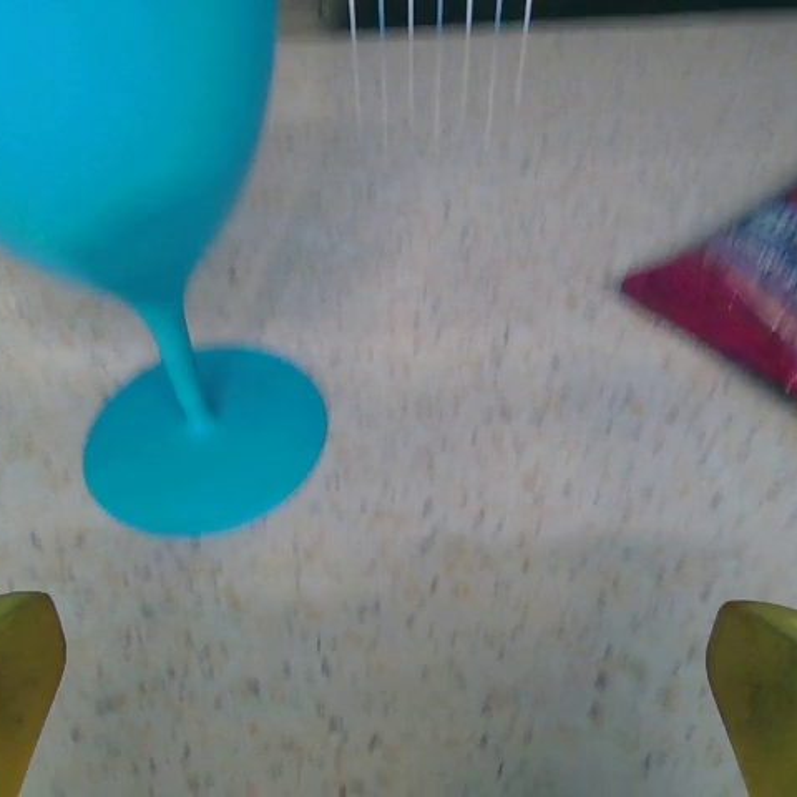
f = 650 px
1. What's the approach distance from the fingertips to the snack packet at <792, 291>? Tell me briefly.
It's 120 millimeters.
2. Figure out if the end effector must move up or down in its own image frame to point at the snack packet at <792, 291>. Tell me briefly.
Should be up.
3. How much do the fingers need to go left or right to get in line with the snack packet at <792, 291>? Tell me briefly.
My estimate is 122 millimeters right.
